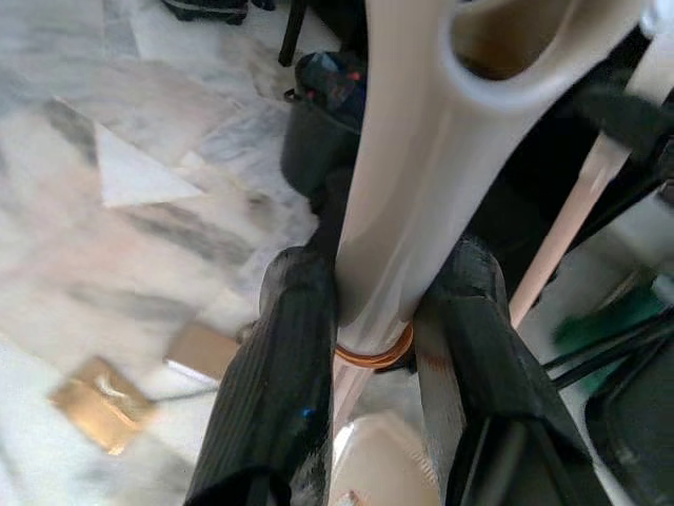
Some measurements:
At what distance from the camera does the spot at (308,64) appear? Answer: 91.5 cm
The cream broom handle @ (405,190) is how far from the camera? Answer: 6.5 cm
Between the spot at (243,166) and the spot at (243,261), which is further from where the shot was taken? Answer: the spot at (243,166)
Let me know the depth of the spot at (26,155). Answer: 86.4 cm
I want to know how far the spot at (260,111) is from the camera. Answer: 116.9 cm
